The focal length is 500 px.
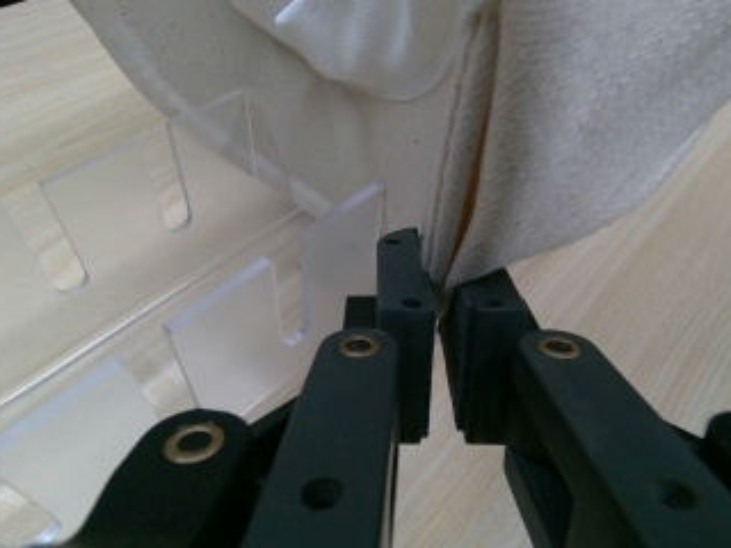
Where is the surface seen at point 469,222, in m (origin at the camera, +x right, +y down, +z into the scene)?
(0.019, -0.009, 0.088)

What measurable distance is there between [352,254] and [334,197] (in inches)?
1.30

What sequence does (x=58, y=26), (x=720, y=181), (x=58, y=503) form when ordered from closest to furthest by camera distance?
(x=58, y=503), (x=720, y=181), (x=58, y=26)

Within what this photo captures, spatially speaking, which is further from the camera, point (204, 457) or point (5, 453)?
point (5, 453)

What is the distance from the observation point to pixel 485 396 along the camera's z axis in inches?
3.37

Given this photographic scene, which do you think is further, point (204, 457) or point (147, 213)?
point (147, 213)

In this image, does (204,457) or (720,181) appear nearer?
(204,457)

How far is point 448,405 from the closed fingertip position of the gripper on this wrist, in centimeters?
8.3

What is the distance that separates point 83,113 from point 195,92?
13.4 centimetres

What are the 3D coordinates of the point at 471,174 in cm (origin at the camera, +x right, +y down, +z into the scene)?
(1.8, -1.7, 8.3)

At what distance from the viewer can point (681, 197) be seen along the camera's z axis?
0.23 m

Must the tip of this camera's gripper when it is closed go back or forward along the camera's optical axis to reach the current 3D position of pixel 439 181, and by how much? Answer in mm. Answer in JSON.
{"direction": "back", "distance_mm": 24}

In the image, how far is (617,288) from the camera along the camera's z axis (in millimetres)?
203

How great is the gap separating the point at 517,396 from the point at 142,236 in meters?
0.14

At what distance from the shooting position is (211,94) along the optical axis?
7.29 inches

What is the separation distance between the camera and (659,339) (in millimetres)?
188

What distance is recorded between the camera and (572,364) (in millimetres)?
70

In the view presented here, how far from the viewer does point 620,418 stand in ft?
0.19

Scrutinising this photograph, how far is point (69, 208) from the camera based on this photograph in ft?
0.49

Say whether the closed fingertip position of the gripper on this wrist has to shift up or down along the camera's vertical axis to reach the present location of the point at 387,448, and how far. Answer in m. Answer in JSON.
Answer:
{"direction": "down", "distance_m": 0.018}

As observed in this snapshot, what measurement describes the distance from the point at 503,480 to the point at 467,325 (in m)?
0.10

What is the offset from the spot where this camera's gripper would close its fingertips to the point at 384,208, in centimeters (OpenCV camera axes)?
(-1.1, -2.4, 5.4)

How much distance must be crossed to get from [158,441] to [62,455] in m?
0.07

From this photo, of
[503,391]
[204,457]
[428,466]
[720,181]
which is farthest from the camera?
[720,181]

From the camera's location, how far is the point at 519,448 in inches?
3.16

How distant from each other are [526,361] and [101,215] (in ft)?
0.46

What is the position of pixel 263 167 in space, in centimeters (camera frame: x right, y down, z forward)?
(-3.9, -4.2, 19.7)
